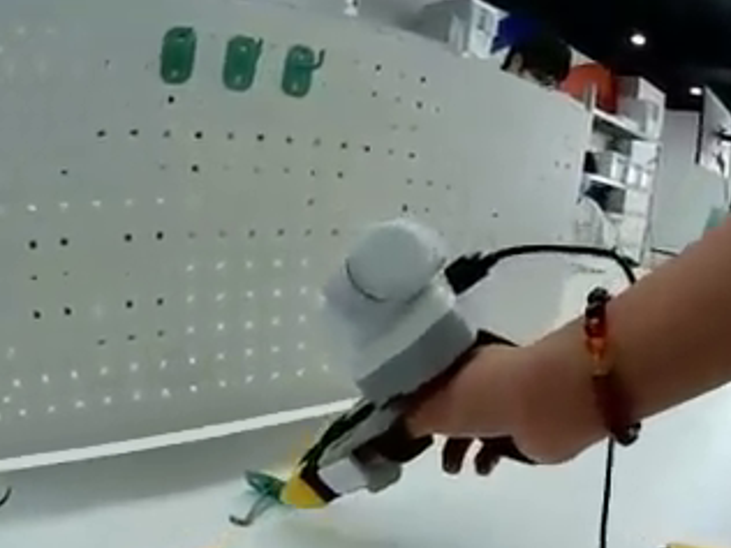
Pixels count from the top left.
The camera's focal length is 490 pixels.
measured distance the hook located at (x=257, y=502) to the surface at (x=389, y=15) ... 333.1 cm
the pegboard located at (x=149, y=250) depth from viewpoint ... 35.2 cm
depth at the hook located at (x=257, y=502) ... 32.1 cm
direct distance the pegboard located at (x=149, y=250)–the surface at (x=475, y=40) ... 305.3 cm
